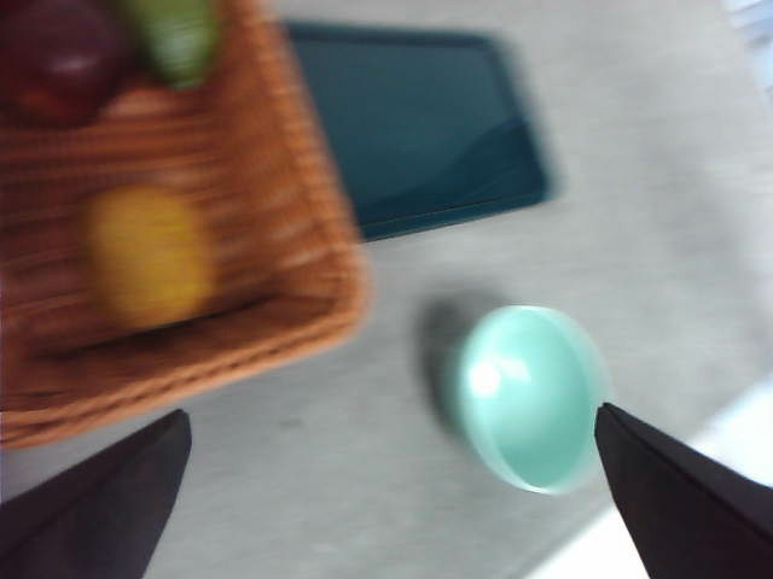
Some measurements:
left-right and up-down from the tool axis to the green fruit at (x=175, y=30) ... 5 in left, 4 in up
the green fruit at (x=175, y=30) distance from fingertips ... 10 in
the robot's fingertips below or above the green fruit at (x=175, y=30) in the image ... below
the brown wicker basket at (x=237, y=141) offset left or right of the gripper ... 4 in left
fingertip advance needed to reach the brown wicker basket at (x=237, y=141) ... 9 in
